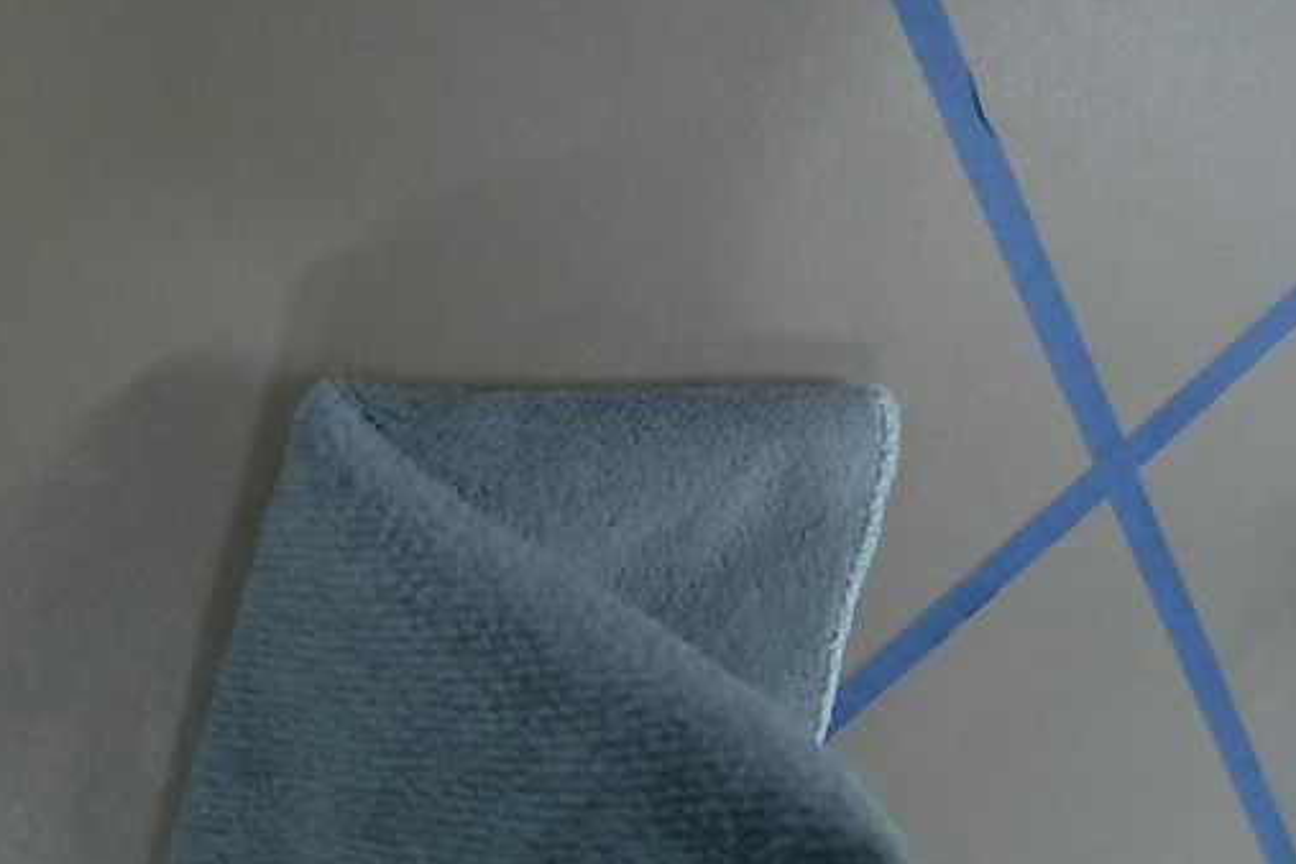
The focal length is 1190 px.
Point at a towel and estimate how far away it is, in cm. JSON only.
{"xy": [530, 671], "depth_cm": 18.9}
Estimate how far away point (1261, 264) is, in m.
0.301
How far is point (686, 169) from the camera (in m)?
0.225
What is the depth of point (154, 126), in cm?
18.3
